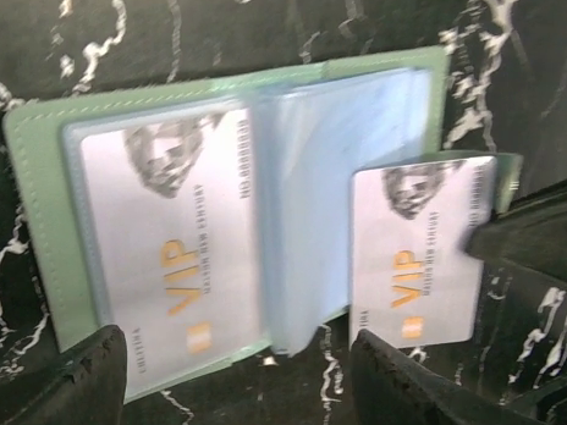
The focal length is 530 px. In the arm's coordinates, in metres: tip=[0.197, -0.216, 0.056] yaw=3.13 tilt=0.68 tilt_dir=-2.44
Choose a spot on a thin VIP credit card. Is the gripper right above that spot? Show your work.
Thin VIP credit card: at (420, 203)
Where the gripper would land: (187, 290)
Gap right in the image: about 0.094 m
Gap up in the image: about 0.017 m
Image right, in the arm's axes = (cos(yaw), sin(yaw)) = (cos(3.13), sin(3.13)) = (-1.000, 0.012)
Image up, in the arm's axes = (-sin(yaw), cos(yaw)) = (-0.012, -1.000)
Move = gap right * image right + gap up * image up = 0.094 * (-1.000, 0.012) + 0.017 * (-0.012, -1.000) = (-0.094, -0.016) m
New position = tip + move = (0.197, -0.216) + (-0.094, -0.016) = (0.103, -0.232) m
Distance to move = sqrt((-0.094)^2 + (-0.016)^2) = 0.095 m
Lined up (within 0.02 m)? 0.095 >= 0.02, so no
